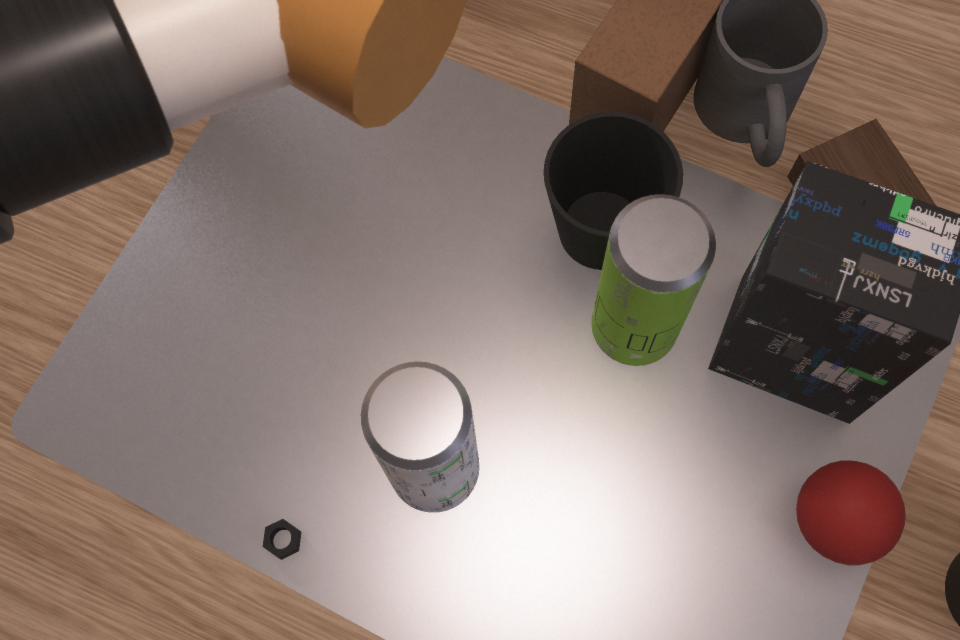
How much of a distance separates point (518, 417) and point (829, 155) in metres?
0.25

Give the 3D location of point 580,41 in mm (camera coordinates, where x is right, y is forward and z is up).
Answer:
(68, 725, 189)

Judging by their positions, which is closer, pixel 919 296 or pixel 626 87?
pixel 919 296

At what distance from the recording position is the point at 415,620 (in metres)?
0.60

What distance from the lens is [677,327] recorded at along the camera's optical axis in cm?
59.3

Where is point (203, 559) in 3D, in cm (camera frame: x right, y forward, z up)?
(-16.0, 61.8, -13.8)

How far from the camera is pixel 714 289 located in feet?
2.17

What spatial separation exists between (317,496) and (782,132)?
13.60 inches

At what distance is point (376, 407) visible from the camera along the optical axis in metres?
0.51

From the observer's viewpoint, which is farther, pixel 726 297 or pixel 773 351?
pixel 726 297

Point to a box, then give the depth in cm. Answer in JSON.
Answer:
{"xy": [843, 295], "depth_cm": 49.4}

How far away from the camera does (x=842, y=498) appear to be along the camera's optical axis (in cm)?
56.5

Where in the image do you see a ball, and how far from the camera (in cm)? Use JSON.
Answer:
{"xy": [850, 512], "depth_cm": 56.1}

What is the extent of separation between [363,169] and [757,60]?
0.890 feet

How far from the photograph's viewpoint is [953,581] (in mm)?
590

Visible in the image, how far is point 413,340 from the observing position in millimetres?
657

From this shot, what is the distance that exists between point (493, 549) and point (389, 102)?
0.32 m

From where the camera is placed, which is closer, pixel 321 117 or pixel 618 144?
pixel 618 144

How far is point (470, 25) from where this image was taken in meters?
0.73
